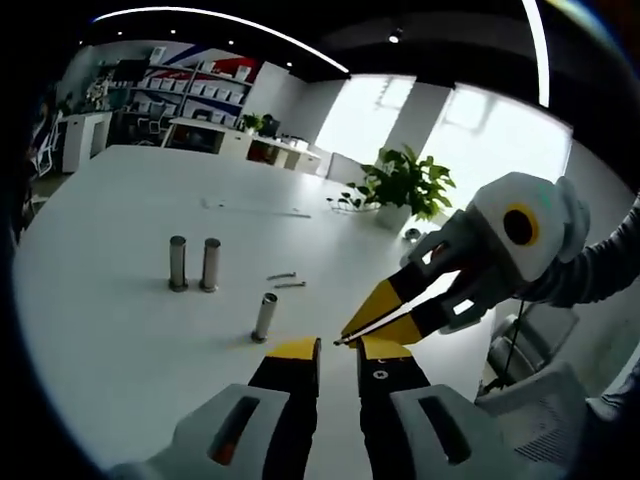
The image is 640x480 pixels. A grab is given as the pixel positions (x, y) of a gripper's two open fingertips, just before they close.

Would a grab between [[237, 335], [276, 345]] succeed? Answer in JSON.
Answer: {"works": false, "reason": "misses"}

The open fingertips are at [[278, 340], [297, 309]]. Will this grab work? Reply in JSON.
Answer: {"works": false, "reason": "slips"}

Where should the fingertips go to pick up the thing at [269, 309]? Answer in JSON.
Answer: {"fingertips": [[246, 312], [281, 324]]}

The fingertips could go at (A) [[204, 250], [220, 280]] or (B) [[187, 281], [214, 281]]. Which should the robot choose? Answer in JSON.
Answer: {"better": "A", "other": "misses"}

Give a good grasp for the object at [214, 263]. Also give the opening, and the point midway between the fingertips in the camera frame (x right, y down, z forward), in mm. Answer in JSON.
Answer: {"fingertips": [[193, 262], [226, 267]], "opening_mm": 42, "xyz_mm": [-143, 23, 215]}

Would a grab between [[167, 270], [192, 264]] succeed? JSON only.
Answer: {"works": true}

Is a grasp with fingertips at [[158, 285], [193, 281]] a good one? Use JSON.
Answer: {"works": false, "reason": "misses"}

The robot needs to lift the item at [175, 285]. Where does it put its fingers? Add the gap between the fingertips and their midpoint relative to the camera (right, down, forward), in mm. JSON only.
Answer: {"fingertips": [[161, 263], [193, 261]], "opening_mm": 40, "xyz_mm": [-175, 20, 190]}

